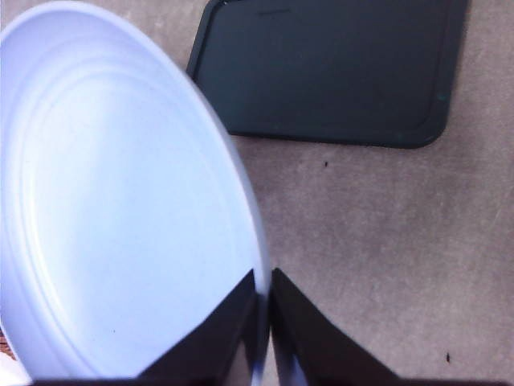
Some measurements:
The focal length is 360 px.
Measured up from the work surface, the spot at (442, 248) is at 0 mm.
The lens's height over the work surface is 285 mm.
